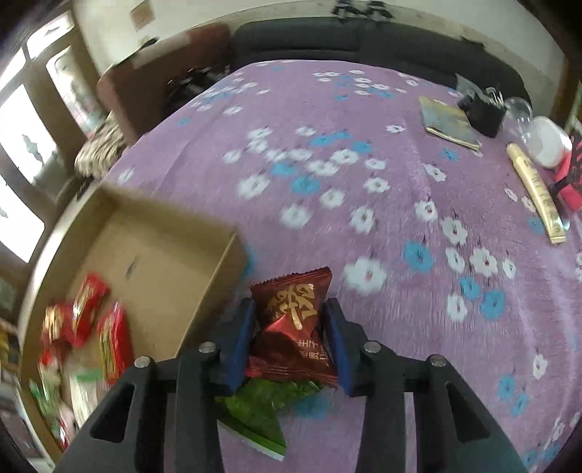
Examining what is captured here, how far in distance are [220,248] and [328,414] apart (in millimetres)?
119

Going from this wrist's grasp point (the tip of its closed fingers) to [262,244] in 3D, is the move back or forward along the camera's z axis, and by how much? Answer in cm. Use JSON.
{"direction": "forward", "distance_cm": 2.6}

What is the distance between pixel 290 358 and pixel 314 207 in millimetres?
108

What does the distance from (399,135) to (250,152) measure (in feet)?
0.531

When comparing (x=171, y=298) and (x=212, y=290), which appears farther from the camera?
(x=171, y=298)

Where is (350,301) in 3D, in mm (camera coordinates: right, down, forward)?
(37, 33, 128)

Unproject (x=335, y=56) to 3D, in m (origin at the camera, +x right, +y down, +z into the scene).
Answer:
(0.241, -0.997, 0.839)

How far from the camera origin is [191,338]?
0.098 meters

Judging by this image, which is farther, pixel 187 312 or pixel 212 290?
pixel 187 312

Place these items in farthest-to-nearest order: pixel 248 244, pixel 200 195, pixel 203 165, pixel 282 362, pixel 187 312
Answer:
pixel 203 165 → pixel 200 195 → pixel 248 244 → pixel 187 312 → pixel 282 362

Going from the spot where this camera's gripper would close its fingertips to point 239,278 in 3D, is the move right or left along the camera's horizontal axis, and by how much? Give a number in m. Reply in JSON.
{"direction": "left", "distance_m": 0.034}

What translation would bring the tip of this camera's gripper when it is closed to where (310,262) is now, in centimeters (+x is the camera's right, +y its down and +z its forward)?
(1.2, -2.6, 1.5)

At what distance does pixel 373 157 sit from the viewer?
18.6 centimetres

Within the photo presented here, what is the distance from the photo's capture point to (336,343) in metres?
0.086

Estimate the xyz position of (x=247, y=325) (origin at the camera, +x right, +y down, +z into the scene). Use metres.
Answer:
(-0.019, 0.036, 0.097)

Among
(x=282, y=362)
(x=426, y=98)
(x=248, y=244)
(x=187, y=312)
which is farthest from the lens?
(x=426, y=98)

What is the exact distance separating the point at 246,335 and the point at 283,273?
0.057m

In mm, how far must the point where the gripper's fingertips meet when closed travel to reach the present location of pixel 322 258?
38

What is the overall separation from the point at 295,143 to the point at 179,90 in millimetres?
1142

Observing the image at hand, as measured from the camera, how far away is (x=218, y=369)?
0.227 feet

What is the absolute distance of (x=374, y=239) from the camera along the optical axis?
145mm

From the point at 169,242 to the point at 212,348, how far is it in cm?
11.6

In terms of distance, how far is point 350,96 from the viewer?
25.8 cm

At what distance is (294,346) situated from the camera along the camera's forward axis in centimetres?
9.4

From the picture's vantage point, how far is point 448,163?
0.176m

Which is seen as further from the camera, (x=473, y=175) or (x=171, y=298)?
(x=473, y=175)

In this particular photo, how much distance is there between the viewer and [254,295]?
0.117 m
